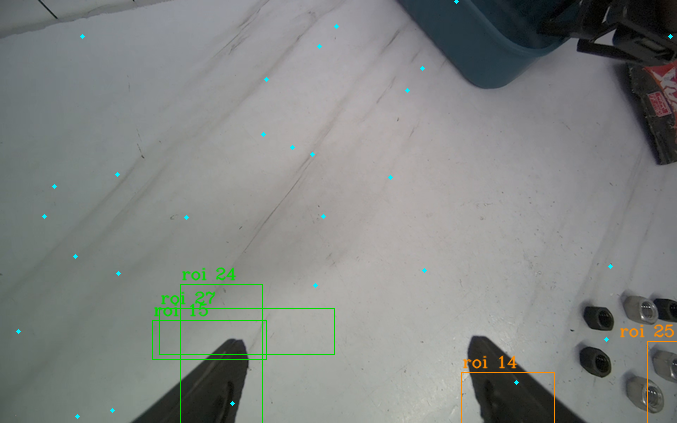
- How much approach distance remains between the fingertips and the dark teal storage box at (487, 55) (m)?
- 0.240 m
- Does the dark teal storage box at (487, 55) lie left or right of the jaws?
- right
